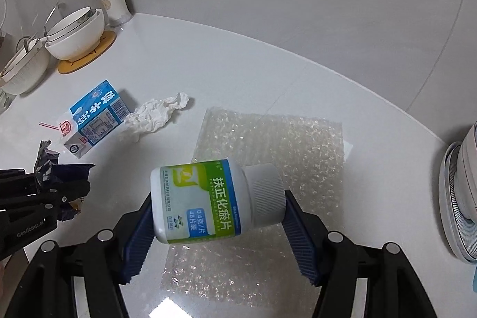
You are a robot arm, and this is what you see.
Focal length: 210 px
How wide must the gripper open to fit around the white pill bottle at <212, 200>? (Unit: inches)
1.5 inches
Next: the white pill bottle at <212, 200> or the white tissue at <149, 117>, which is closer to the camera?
The white pill bottle
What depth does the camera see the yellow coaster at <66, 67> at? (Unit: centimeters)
41.8 centimeters
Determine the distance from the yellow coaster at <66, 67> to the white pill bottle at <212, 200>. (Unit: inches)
21.9 inches
